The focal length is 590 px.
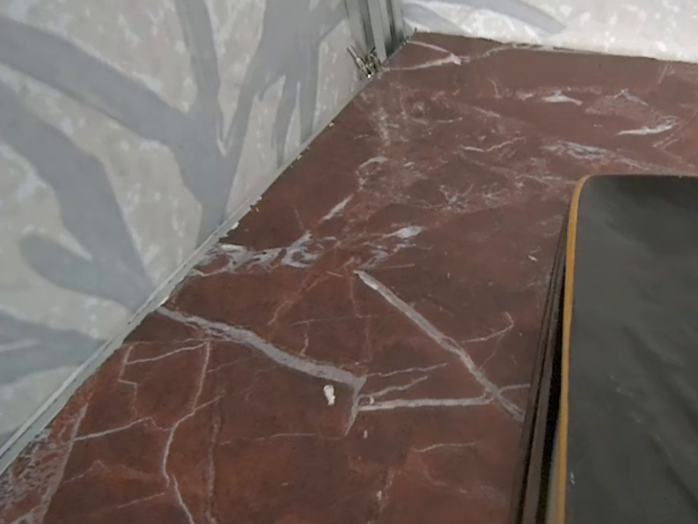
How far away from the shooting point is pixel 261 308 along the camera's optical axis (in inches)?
10.83

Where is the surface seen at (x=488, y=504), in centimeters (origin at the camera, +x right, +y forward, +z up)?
(4.6, 18.6, -7.3)

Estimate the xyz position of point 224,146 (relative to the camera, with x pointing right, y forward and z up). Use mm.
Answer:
(-72, 397, 67)

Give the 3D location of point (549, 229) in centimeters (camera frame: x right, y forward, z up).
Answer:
(9.7, 27.1, 1.5)

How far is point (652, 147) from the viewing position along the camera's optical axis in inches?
11.82

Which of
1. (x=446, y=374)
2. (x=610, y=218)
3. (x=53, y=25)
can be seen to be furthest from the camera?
(x=53, y=25)

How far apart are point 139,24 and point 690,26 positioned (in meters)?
0.344

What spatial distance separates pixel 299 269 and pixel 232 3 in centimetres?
17.9

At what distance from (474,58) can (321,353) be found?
248mm

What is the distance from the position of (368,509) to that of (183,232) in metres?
0.229

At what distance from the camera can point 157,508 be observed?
217 millimetres

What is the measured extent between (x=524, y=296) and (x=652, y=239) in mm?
65

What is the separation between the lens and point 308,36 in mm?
442

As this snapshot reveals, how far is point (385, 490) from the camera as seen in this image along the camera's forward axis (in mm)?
199

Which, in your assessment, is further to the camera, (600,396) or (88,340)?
(88,340)

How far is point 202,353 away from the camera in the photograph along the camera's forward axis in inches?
10.41

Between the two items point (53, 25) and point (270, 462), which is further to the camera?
point (53, 25)

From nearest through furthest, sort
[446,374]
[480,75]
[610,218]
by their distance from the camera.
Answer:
[610,218], [446,374], [480,75]

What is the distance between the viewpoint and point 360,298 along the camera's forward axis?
26.6 centimetres

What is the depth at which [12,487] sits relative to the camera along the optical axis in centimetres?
23.8

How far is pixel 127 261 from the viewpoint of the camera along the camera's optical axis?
352mm

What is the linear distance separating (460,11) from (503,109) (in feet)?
0.478

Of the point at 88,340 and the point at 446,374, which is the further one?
the point at 88,340
